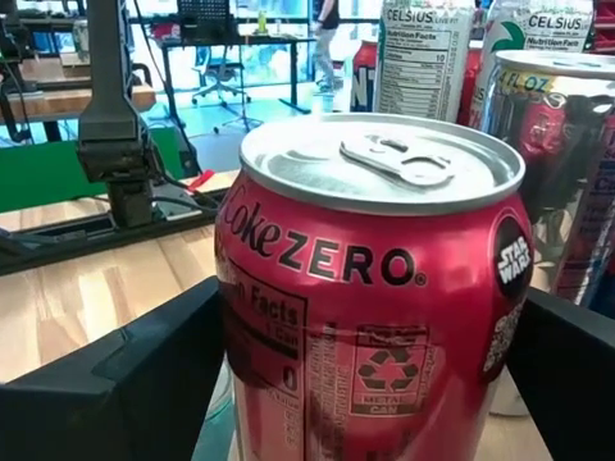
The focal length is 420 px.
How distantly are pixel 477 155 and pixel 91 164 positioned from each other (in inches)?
20.46

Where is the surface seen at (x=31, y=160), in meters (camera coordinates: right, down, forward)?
(-0.811, -0.206, 1.261)

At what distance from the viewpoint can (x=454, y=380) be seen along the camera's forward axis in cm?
7.5

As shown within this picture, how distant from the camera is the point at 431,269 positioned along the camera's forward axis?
6.7 centimetres

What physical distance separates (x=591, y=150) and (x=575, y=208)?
1.9 centimetres

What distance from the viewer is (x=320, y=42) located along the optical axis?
435.0cm

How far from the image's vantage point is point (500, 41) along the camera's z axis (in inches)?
9.25

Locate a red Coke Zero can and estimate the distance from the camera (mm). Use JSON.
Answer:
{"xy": [365, 295], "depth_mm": 68}

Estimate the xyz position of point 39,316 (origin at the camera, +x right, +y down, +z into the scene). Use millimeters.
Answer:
(-277, 89, 444)

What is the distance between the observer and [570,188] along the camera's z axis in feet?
0.398

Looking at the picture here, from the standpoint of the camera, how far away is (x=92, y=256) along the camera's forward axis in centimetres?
54.4

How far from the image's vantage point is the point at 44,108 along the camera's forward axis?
4.134ft

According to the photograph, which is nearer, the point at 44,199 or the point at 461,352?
the point at 461,352

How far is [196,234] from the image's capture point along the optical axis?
1.946ft

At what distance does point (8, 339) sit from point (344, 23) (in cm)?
471.1

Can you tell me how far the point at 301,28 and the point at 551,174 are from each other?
470.8cm

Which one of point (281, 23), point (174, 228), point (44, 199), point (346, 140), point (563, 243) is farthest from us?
point (281, 23)
